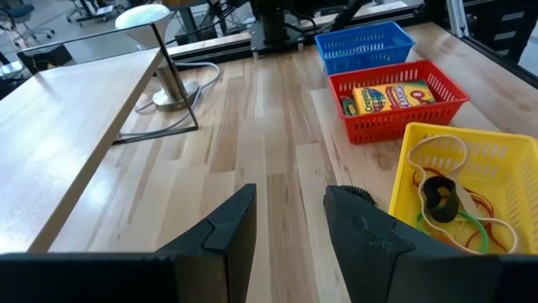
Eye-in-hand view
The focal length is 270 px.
Q1. Moving sideways at a steady speed, the crayon box located at column 393, row 95 would exit the picture slowest by heading which way, left or right?
A1. left

Q2. Which side border of the image, left or right, has less space between it and the crayon box located at column 393, row 95?
A2. right

